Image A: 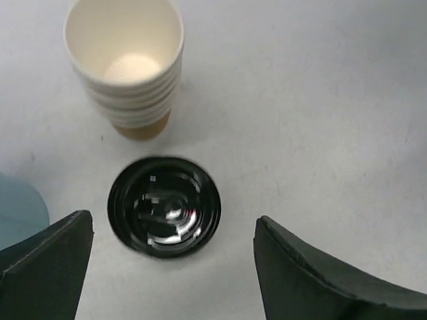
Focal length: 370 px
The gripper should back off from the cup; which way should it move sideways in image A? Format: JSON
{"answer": "right"}

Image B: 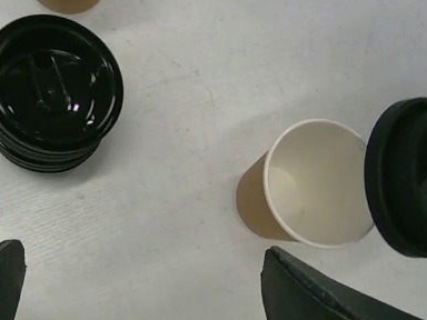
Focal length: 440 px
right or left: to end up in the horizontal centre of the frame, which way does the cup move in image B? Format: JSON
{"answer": "left"}

